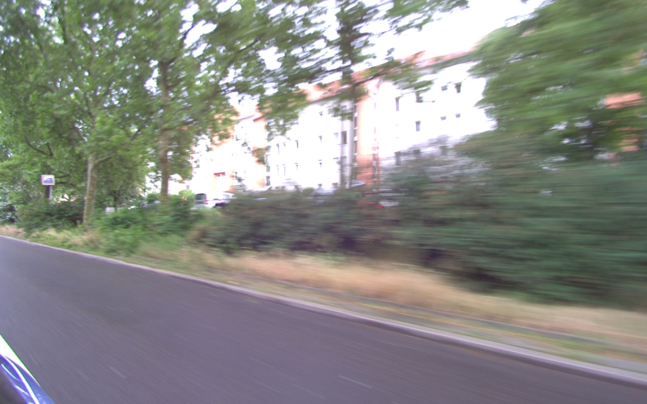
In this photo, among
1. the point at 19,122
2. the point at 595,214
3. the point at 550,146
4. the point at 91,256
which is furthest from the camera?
the point at 19,122

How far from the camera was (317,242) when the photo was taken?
7.76 m

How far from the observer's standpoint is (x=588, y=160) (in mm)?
4649

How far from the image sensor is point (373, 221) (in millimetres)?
6277

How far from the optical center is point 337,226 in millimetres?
6808

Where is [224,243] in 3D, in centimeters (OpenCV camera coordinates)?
(-242, 99, 865)

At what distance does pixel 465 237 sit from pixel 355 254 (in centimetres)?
237

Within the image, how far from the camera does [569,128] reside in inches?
258

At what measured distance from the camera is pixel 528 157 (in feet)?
15.8

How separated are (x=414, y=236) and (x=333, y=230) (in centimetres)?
187

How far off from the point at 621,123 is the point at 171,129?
14.1m

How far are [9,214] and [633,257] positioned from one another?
1296 inches

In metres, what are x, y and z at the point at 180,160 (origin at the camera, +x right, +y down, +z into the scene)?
(-5.63, -1.61, 13.93)

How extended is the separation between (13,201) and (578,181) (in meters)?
28.7

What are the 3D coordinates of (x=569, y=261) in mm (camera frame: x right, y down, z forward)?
(2873, 673, 4319)

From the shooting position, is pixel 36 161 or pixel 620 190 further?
pixel 36 161

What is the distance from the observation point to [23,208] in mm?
22034

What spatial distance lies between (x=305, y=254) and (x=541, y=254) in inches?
173

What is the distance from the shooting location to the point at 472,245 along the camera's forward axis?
16.2ft

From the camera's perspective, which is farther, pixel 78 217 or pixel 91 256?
pixel 78 217

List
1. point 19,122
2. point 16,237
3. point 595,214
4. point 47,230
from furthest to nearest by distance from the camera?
1. point 16,237
2. point 19,122
3. point 47,230
4. point 595,214

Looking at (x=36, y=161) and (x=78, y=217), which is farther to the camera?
(x=36, y=161)

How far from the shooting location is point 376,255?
258 inches
